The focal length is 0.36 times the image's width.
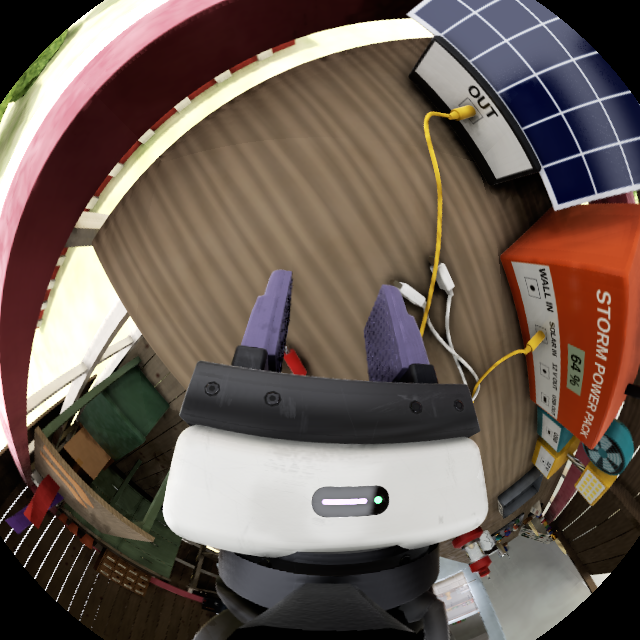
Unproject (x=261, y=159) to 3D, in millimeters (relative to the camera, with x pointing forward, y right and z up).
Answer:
(175, -54, 148)

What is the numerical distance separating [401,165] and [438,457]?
232mm

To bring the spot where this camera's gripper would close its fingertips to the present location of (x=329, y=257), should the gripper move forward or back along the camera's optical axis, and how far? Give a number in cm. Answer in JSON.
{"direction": "forward", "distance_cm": 7.2}

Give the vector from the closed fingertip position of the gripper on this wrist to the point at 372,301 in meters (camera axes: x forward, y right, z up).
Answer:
(0.084, 0.043, 0.008)

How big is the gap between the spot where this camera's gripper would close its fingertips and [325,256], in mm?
86

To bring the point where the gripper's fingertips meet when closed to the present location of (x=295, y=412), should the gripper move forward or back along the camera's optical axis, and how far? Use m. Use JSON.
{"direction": "back", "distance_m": 0.072}

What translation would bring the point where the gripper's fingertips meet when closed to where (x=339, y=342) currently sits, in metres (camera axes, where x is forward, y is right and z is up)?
(0.093, 0.012, -0.031)

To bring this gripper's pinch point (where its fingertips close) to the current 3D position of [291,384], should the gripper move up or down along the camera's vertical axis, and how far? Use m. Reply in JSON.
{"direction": "down", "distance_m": 0.028}

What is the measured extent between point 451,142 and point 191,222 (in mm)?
285

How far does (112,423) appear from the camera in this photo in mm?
816

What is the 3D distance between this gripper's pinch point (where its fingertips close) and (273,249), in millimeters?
99

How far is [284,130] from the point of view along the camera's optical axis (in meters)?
0.167

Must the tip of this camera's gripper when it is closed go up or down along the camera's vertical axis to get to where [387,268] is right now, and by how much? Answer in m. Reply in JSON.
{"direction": "up", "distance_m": 0.039}

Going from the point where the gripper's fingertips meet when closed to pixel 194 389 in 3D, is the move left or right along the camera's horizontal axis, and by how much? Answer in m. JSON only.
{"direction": "left", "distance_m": 0.043}

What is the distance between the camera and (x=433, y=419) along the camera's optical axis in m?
0.062

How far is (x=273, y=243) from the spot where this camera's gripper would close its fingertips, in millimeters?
101

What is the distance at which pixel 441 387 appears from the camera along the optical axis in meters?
0.070

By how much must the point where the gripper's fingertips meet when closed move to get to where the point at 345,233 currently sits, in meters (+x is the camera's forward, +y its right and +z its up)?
(0.067, 0.016, 0.068)

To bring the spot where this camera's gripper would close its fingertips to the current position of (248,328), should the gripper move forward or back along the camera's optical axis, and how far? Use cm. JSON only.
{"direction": "back", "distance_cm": 4.6}

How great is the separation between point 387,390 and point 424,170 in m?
0.222
